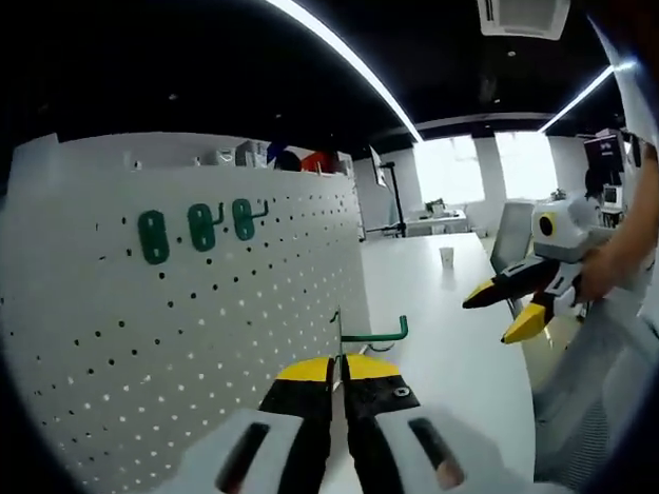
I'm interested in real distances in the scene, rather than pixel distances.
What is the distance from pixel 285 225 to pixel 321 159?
4.359 metres

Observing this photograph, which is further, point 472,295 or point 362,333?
point 362,333

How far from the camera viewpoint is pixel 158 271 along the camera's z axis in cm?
14.7

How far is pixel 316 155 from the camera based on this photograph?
4.266 meters

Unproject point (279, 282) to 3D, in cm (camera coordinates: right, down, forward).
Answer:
(-6.1, 4.4, 26.9)

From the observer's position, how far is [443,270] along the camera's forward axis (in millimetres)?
881

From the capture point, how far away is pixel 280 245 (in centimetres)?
27.6

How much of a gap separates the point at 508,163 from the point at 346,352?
20.162 ft

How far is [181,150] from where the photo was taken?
7.050ft

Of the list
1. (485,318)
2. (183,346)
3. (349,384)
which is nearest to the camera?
(349,384)

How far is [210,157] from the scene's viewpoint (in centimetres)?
250.6

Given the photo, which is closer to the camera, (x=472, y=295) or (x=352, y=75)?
(x=472, y=295)

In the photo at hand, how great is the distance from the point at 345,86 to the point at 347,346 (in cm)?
341.7

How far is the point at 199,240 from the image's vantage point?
183mm

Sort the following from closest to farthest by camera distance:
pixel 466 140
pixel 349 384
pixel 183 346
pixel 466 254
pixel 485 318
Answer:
pixel 349 384 → pixel 183 346 → pixel 485 318 → pixel 466 254 → pixel 466 140

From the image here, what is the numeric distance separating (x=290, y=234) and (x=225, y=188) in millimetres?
110

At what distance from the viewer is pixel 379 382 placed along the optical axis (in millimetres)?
71

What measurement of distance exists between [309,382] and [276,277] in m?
0.199

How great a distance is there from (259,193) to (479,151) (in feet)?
20.253

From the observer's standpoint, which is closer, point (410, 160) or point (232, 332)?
point (232, 332)

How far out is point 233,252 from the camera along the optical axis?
21.6 centimetres

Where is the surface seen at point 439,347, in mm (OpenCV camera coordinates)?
(234, 214, 402)

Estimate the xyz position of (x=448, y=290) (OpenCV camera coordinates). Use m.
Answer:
(0.404, 0.145, 0.672)
